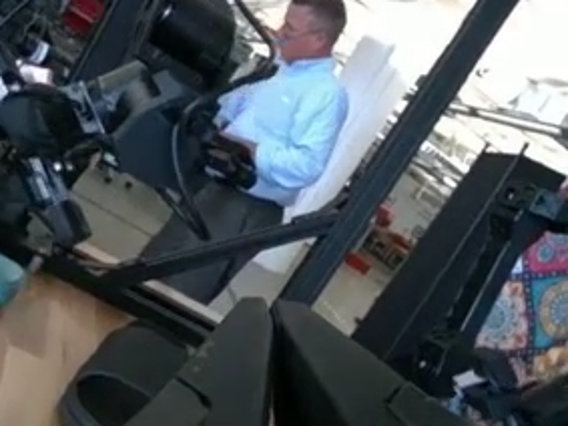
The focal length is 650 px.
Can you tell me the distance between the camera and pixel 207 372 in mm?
75

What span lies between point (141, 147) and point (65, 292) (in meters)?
0.255

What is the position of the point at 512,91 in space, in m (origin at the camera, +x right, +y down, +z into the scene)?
(1.640, -0.879, 4.887)

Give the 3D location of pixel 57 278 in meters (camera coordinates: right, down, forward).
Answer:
(-0.264, 0.076, 0.732)

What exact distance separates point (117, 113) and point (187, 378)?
1.644ft

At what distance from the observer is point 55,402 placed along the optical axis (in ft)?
1.628

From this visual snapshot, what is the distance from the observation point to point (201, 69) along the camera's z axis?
0.533 metres

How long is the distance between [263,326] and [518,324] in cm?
314.2

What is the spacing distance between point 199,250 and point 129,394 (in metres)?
0.313

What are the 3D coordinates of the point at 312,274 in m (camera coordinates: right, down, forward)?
(0.033, 0.078, 0.836)

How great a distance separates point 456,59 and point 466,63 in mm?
13

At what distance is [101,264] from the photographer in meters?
0.776

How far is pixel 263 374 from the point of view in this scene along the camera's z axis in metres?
0.077

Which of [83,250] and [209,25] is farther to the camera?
[83,250]

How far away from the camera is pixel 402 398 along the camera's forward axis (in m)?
0.071

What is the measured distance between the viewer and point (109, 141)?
54.8cm

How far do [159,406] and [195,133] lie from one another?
0.508m

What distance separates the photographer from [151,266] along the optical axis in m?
0.786

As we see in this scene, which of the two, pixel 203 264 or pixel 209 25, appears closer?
pixel 209 25

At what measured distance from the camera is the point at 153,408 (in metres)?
0.066
